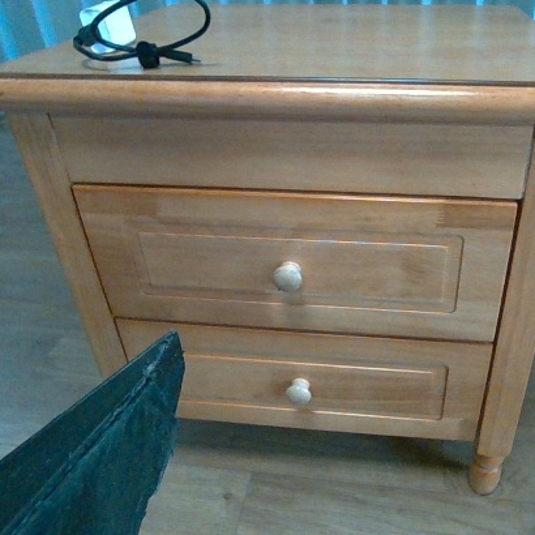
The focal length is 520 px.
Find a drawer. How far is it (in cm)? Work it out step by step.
Position in the image: (384, 266)
Edges: (92, 252), (504, 272)
Size in pixels = √((504 - 92)² + (272 - 252)²) = 412 px
Real size ≈ 36.6 cm
Distance from the camera = focal length · real size / size in pixels = 520 · 36.6 / 412 = 46.2 cm
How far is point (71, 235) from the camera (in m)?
0.465
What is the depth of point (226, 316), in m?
0.494
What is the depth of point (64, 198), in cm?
44.6
